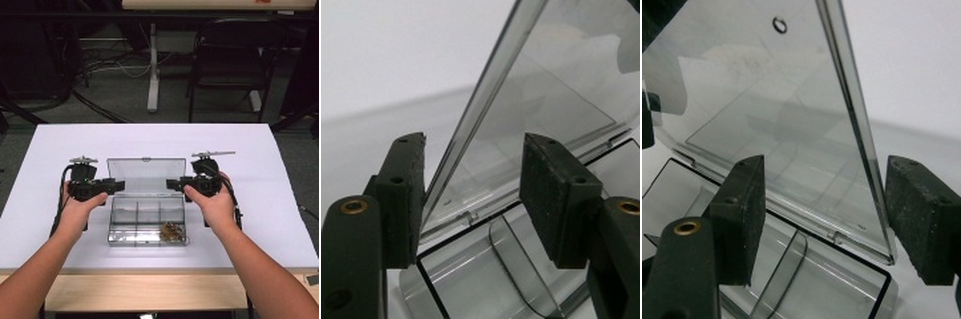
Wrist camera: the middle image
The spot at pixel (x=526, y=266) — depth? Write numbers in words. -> Nineteen centimetres.
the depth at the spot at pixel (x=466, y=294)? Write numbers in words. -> Seventeen centimetres.
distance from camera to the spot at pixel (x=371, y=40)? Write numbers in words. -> Twenty-three centimetres.
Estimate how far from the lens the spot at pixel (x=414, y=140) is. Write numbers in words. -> Ten centimetres.
